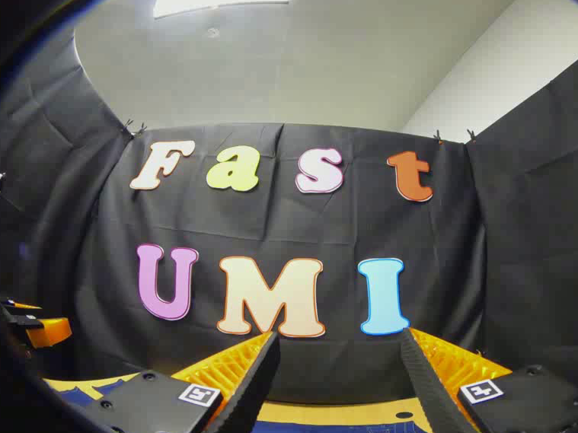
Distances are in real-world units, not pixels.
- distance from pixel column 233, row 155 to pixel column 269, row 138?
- 159 millimetres.
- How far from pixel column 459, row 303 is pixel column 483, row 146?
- 774 millimetres.
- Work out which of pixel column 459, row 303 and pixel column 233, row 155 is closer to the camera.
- Pixel column 459, row 303.
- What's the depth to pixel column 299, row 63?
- 1481 millimetres.
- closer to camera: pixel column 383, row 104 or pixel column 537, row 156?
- Pixel column 537, row 156.
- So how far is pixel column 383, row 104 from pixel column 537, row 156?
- 1569 millimetres.
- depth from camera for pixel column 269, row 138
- 904 millimetres.
